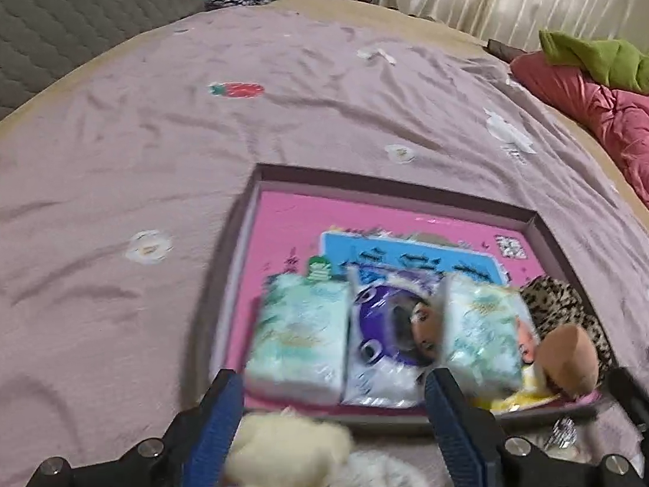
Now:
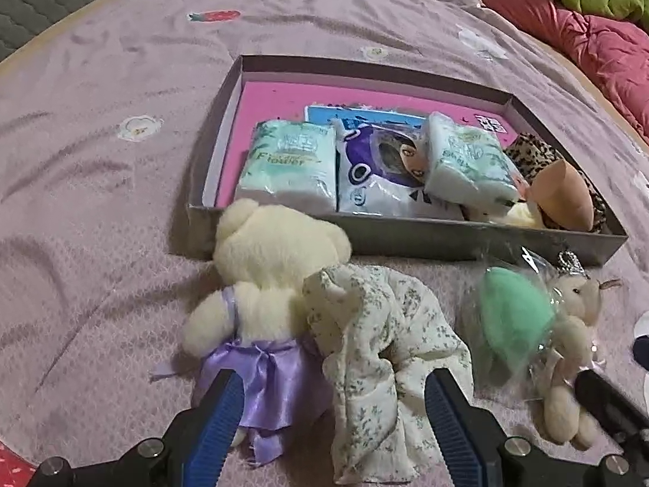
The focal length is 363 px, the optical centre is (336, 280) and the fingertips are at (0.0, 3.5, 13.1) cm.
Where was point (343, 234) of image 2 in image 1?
[345, 436]
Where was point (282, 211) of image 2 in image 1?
[288, 424]
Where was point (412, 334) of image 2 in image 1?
out of view
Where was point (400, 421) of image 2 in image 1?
out of view
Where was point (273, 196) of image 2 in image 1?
[280, 386]
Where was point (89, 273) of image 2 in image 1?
[103, 430]
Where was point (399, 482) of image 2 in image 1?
out of view
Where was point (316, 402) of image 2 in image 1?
out of view
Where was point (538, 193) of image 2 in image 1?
[546, 358]
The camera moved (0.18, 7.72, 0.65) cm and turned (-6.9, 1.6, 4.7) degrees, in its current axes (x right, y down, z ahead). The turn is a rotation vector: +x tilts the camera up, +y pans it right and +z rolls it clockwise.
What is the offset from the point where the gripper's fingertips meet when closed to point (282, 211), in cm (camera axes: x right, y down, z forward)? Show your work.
Same point in image 1: (288, 424)
Lens distortion: small
Corrected for the turn = (288, 424) rotated by (6.9, -1.6, -4.7) degrees = (290, 380)
Parallax in y = 380 − 211 = 169 px
Pixels from centre = 380 − 280 = 100 px
Depth = (focal length × move down − pixels from centre × move ahead) ÷ parallax = (363 × 7.72 − 100 × 0.65) ÷ 169 = (2802.36 − 65) ÷ 169 = 2737.36 ÷ 169 = 16.2 cm
Right of the camera = (x − centre x) × depth ÷ focal length = (282 − 336) × 16.2 ÷ 363 = -2.4 cm
Down from the camera = (y − centre y) × depth ÷ focal length = (211 − 280) × 16.2 ÷ 363 = -3.1 cm
Offset = (right, down, depth) − fingertips = (-2.4, -3.1, 16.2) − (0.0, 3.5, 13.1) = (-2.4, -6.6, 3.1) cm
Would the fingertips close on that exact spot? no
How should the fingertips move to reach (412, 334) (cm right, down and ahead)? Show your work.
Same point in image 1: out of view, so can't triangulate
Depth ≈ 16.3 cm
Right of the camera = (x − centre x) × depth ÷ focal length = (412 − 336) × 16.3 ÷ 363 = 3.4 cm
Down from the camera = (y − centre y) × depth ÷ focal length = (334 − 280) × 16.3 ÷ 363 = 2.4 cm
Offset = (right, down, depth) − fingertips = (3.4, 2.4, 16.3) − (0.0, 3.5, 13.1) = (3.4, -1.1, 3.2) cm
Would the fingertips close on that exact spot? no
